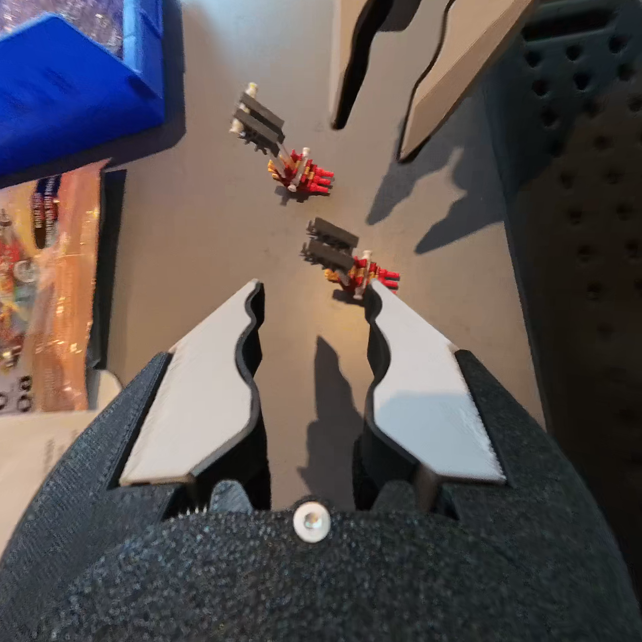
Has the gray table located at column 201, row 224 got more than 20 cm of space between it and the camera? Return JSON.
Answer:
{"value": true}
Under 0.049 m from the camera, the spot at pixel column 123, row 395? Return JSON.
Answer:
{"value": false}
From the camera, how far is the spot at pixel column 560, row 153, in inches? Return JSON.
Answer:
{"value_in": 7.5}
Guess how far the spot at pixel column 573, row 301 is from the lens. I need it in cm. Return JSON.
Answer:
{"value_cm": 17.7}
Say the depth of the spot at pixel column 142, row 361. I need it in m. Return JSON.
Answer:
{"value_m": 0.259}
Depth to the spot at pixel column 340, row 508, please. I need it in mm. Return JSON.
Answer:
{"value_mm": 209}
